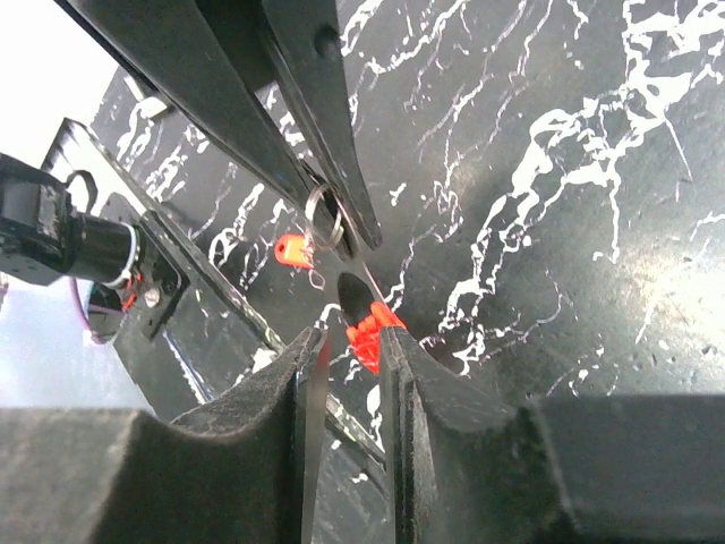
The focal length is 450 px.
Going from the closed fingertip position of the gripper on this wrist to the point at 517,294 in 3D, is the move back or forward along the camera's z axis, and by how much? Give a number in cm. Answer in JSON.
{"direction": "forward", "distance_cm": 8.6}

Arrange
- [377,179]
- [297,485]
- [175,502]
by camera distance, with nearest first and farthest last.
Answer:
1. [175,502]
2. [297,485]
3. [377,179]

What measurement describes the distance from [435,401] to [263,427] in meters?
0.033

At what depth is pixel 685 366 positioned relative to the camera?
189 millimetres

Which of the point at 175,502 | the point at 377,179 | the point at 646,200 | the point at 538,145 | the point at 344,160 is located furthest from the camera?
the point at 377,179

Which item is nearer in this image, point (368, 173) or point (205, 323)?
point (368, 173)

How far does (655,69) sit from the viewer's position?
0.220 m

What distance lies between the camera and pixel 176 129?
0.464 m

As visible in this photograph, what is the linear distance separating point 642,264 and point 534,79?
0.401 ft

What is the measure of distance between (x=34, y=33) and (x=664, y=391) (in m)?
0.740

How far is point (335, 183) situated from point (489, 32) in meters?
0.196

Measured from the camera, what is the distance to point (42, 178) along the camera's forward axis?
0.361 meters

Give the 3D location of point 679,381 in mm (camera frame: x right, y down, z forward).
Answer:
(136, 45, 190)

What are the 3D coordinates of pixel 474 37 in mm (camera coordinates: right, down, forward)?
(71, -152, 283)

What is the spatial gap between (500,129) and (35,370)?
0.589 metres

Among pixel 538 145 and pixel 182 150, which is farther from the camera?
pixel 182 150

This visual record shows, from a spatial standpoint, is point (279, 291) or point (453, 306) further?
point (279, 291)

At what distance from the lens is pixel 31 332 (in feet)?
1.860

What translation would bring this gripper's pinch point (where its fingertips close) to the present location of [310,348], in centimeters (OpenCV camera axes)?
(-0.6, 0.2, -3.1)

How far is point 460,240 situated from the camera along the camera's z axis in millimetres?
259

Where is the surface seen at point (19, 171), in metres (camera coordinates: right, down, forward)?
(-0.270, -0.082, 0.346)

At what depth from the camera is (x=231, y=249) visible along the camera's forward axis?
0.373 metres

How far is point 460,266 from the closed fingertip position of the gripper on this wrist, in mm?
126

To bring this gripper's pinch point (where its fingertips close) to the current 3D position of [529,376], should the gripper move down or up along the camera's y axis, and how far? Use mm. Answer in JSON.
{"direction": "down", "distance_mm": 34}

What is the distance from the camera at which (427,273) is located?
0.267m

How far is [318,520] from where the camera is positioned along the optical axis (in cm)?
27.5

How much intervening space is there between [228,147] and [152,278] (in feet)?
1.105
